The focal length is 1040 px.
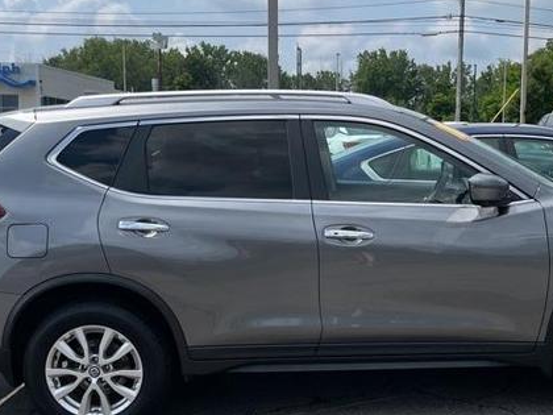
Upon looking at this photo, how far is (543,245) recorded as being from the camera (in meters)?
5.44

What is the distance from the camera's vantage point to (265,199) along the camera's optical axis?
560 centimetres

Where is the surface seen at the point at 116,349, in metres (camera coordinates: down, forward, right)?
(0.76, 5.58, -0.85)

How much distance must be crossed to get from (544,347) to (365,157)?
142 cm

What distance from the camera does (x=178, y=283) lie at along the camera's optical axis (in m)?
5.48

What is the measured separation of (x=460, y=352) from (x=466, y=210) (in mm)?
767

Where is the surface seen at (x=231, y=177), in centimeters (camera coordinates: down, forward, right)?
(-16, 566, -24)

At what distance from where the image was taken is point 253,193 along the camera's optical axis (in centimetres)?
563

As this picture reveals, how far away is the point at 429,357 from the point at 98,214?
191cm

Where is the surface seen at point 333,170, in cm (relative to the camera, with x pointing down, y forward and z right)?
(-20, 565, 31)

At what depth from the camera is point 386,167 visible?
5746mm

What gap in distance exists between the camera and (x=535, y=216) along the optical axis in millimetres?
5499

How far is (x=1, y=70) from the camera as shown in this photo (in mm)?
73216

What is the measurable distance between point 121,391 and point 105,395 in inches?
3.3

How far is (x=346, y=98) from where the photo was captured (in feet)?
19.8

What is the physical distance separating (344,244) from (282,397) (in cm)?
128

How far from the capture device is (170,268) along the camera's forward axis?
5.48 meters

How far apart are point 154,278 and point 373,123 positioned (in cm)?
143
